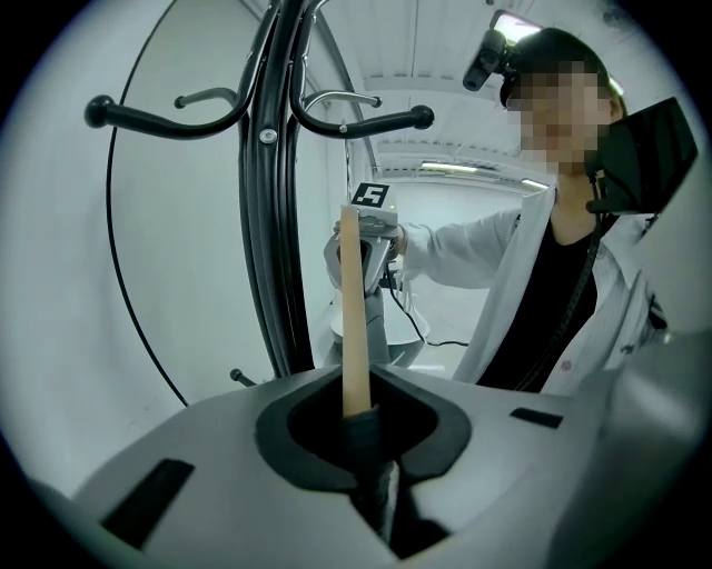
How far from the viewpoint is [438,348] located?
1.505 meters

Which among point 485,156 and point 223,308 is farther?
point 485,156

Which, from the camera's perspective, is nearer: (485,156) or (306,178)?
(306,178)

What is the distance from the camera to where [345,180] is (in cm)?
146.4

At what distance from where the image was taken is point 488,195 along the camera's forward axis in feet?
12.829

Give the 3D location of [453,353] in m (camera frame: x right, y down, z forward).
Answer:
(0.927, 0.680, 1.419)

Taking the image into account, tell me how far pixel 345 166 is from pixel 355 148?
48.40 inches

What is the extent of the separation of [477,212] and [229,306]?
587.5cm

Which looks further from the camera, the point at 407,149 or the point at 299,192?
the point at 407,149

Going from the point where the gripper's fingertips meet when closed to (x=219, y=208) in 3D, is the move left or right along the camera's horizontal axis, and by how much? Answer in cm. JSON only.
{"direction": "left", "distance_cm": 51.5}

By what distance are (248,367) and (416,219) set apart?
498.6 centimetres

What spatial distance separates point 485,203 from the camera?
4.017 metres

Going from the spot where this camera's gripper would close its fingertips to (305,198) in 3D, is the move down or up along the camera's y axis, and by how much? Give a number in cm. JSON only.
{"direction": "up", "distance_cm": 67.7}

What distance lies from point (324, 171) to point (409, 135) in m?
2.173

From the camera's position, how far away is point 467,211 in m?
4.195

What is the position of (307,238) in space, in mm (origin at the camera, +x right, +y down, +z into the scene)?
(-371, -340, 1200)

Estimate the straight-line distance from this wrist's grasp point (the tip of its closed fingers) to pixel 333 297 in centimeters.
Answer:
172.6

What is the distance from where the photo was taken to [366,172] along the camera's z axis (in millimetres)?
2945

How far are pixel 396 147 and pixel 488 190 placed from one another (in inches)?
134.21

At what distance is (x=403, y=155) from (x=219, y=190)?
3498mm

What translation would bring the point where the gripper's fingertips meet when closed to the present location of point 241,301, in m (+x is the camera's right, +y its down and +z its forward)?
(-0.515, 0.026, 0.540)

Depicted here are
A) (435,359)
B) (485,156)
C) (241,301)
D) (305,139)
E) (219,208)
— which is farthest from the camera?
(485,156)

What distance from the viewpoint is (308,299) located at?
4.143 feet

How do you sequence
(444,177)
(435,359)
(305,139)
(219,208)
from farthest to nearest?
(444,177) > (435,359) > (305,139) > (219,208)

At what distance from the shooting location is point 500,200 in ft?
12.736

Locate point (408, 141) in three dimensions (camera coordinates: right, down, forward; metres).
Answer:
(0.974, -2.692, 2.528)

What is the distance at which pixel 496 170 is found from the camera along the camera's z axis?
3.006 metres
